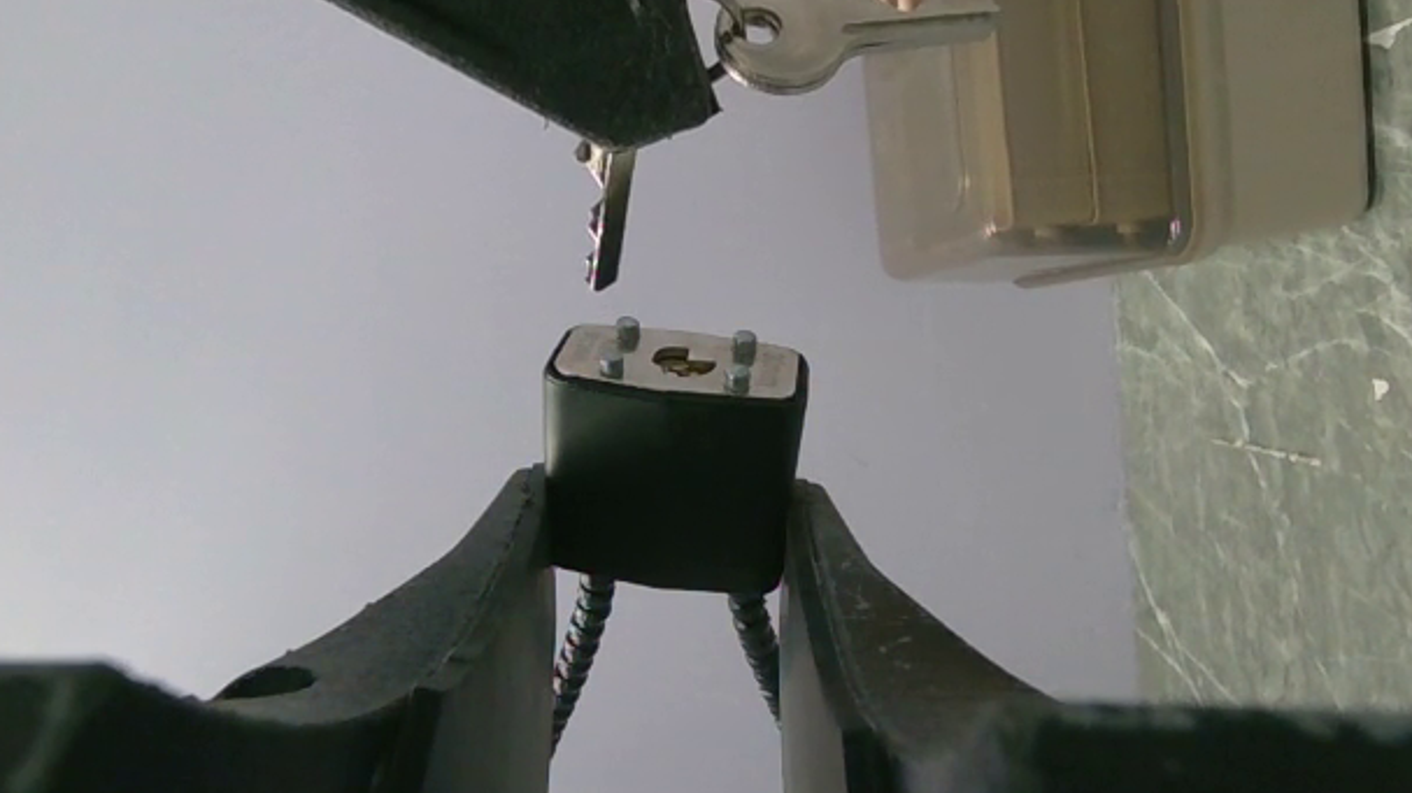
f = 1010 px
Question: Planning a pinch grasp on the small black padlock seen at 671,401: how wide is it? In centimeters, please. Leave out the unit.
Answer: 3

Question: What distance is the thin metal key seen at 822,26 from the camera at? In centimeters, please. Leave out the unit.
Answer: 11

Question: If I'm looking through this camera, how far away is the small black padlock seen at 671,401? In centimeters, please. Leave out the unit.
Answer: 12

